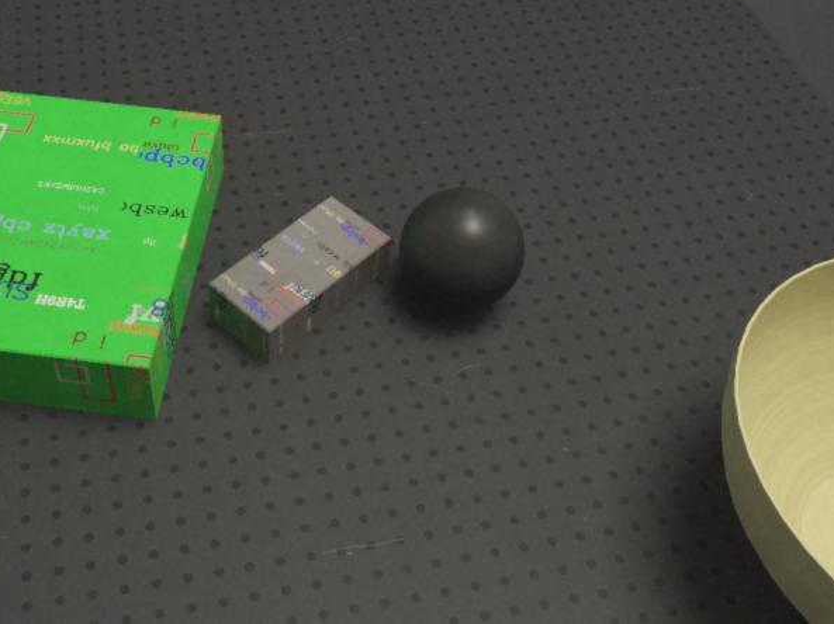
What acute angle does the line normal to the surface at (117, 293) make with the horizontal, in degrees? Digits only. 90
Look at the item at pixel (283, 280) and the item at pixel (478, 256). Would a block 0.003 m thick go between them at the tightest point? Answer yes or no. Yes.
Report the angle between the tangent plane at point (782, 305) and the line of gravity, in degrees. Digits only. 8
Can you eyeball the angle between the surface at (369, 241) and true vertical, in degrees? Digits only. 89
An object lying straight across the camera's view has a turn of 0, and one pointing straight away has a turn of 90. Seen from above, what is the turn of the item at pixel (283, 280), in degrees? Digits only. 50
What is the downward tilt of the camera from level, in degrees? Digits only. 51
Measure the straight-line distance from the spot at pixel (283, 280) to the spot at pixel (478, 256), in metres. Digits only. 0.086
